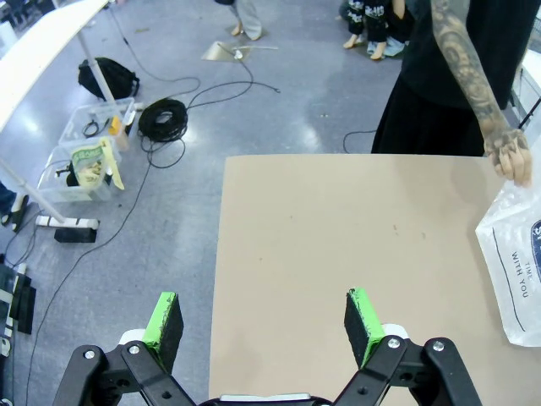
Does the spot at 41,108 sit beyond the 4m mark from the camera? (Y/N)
N

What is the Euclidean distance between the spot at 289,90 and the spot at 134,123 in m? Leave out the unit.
1.17

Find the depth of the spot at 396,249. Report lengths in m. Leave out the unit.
0.51

